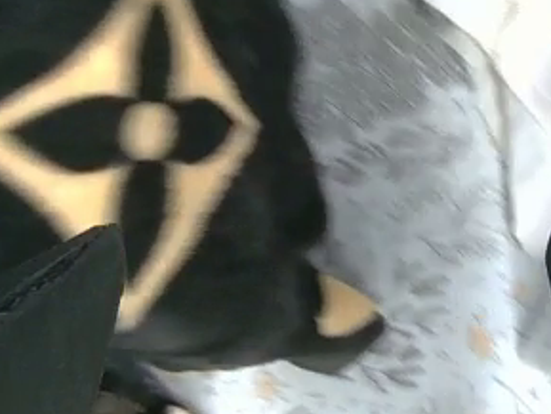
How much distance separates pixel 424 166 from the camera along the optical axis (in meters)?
0.488

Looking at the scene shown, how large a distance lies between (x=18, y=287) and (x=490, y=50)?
1.321 feet

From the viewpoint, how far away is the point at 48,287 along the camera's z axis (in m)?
0.117

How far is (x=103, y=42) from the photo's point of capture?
313 millimetres

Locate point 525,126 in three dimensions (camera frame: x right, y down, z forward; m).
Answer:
(0.151, -0.048, 0.440)

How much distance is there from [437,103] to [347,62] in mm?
67

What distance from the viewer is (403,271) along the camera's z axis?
48.2 cm

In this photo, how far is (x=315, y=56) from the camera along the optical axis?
1.654ft

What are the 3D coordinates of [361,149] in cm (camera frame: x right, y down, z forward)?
(5.7, -3.8, 49.4)

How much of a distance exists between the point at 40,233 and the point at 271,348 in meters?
0.128

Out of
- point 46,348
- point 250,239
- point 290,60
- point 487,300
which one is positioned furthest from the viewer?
point 487,300

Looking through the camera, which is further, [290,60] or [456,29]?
[456,29]

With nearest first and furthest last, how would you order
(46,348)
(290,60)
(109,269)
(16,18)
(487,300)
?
(46,348)
(109,269)
(16,18)
(290,60)
(487,300)

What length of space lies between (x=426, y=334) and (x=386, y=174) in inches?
4.17

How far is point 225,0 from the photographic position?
36.4cm

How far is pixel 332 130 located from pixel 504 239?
5.24 inches

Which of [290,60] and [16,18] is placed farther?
[290,60]

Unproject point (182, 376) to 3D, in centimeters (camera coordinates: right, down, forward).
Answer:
(-5.8, 10.7, 49.0)

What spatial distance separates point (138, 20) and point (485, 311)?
286mm

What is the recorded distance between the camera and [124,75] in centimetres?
31.8

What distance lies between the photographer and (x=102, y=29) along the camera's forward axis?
0.313 metres

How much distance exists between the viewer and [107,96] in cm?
31.4

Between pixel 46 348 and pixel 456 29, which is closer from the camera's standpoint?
pixel 46 348
